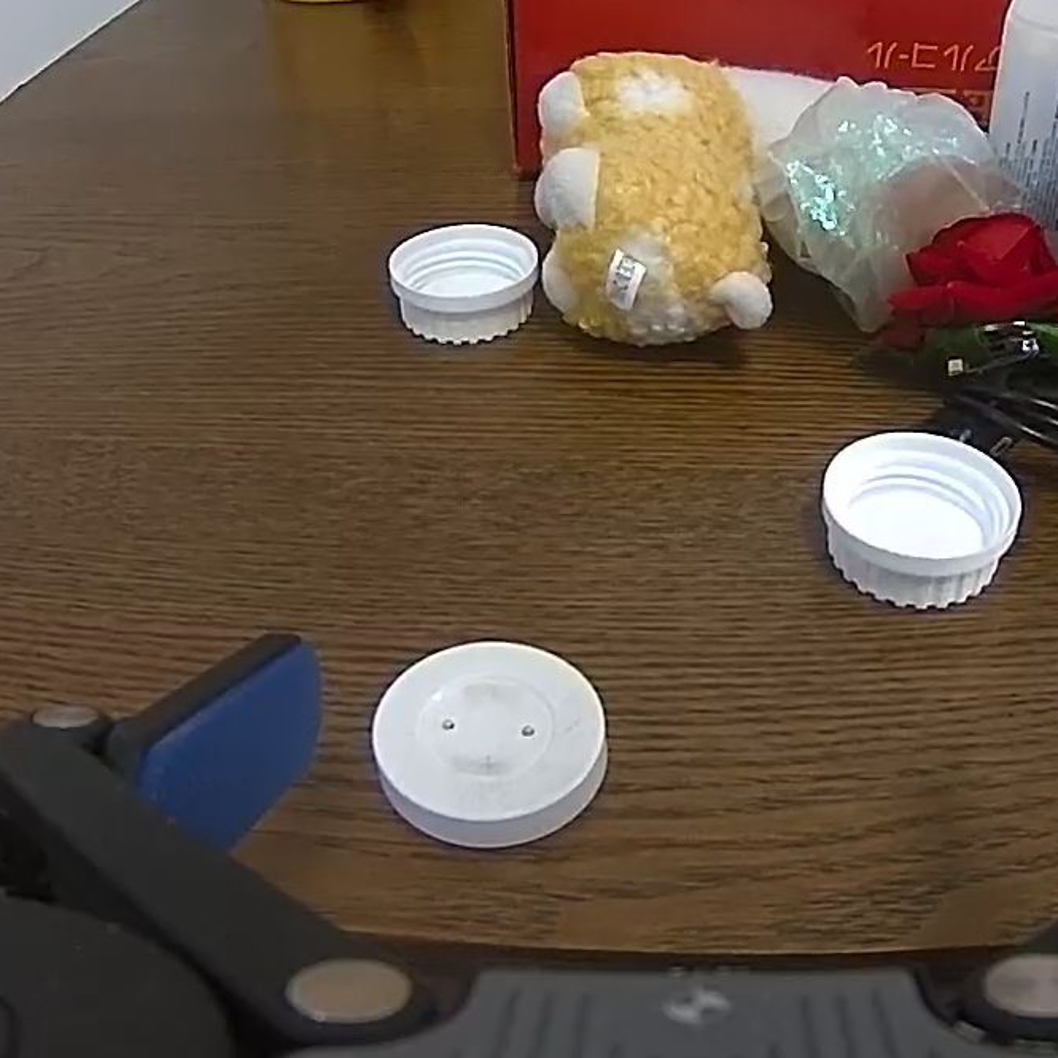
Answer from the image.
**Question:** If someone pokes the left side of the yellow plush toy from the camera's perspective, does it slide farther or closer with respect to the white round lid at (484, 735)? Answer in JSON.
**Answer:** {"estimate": "farther"}

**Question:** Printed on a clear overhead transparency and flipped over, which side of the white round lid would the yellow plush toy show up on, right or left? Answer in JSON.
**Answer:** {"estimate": "left"}

